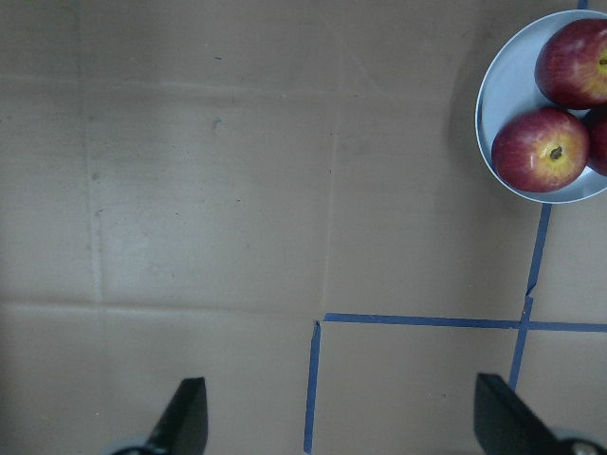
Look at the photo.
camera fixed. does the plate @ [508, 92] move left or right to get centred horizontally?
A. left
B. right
A
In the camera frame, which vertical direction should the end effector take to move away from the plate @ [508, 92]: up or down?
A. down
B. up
A
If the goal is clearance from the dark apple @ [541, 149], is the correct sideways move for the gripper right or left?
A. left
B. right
A
